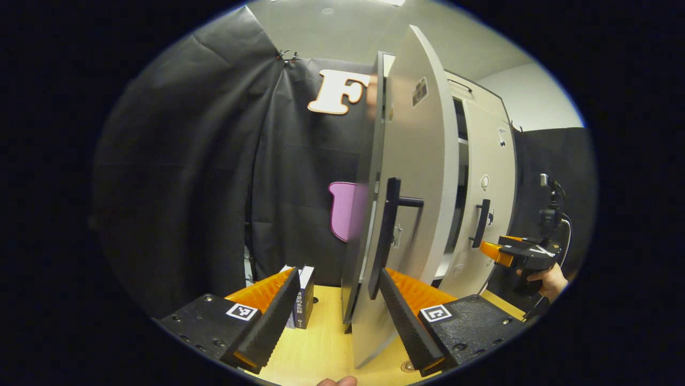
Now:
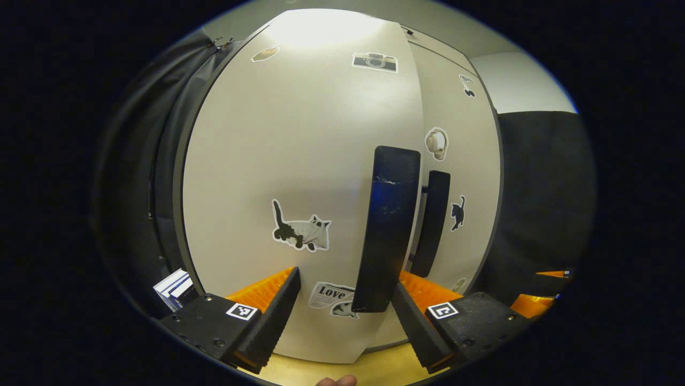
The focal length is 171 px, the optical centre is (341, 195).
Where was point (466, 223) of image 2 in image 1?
[495, 222]
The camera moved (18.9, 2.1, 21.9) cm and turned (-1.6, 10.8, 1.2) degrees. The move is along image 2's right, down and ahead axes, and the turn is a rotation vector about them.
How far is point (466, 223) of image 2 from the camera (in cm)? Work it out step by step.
Match in image 1: (495, 222)
Lens distortion: too large to triangulate
Depth ≈ 20.7 cm
